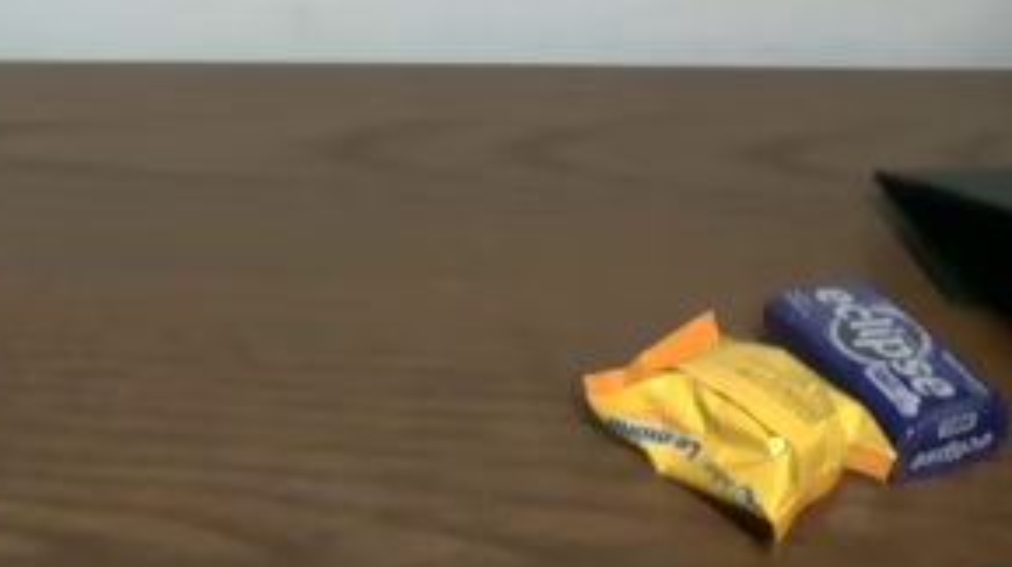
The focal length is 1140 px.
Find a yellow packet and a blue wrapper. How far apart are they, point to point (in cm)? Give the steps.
Yellow packet: pixel (730, 414), depth ≈ 33.1 cm
Blue wrapper: pixel (845, 330), depth ≈ 36.7 cm
Gap in the image plane ≈ 5.2 cm
Depth gap = 36.7 − 33.1 = 3.6 cm
Straight-line distance = √(gap in the image plane² + depth gap²) = √(5.2² + 3.6²) = 6.3 cm
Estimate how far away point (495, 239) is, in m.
0.461
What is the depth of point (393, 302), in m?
0.425
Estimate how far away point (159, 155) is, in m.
0.524
